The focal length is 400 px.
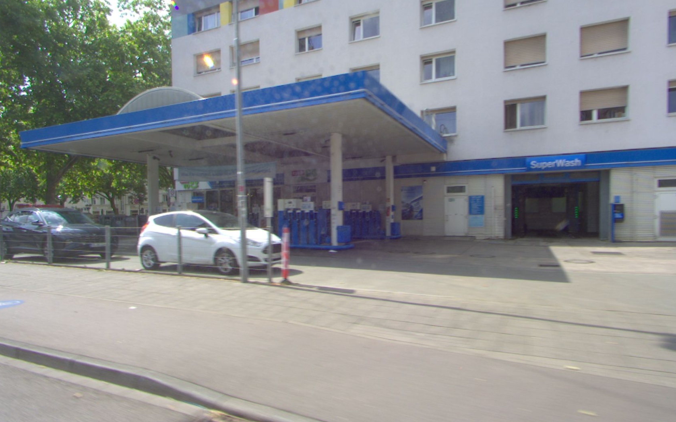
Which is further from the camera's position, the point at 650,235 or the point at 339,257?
the point at 650,235

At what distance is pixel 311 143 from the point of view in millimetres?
17151

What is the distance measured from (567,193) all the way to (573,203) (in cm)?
115

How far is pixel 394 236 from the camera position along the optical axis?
20.4m

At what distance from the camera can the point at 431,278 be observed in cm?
864

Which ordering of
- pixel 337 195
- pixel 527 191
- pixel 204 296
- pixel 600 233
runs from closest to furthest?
pixel 204 296, pixel 337 195, pixel 600 233, pixel 527 191

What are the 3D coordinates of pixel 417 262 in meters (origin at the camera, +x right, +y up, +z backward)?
(2.40, -1.49, -11.77)

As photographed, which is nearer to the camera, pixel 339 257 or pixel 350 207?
pixel 339 257

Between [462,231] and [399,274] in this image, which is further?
[462,231]

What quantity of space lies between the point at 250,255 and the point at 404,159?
1346cm

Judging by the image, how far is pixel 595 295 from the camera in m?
6.64

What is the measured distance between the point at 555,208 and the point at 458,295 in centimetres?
2425

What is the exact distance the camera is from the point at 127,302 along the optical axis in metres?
6.58

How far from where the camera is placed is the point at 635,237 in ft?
55.3

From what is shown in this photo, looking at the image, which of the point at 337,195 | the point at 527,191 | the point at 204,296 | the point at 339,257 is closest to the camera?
the point at 204,296

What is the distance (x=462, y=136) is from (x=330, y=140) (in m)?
7.54

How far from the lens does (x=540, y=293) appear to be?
680cm

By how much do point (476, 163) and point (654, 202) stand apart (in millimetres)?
7536

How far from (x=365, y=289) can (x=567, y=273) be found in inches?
231

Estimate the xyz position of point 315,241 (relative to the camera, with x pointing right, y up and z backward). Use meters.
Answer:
(-0.87, -1.13, -15.49)

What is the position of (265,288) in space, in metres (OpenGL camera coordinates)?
(-1.37, -1.40, -7.42)

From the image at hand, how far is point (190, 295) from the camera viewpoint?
700 centimetres

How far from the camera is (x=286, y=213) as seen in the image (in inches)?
640
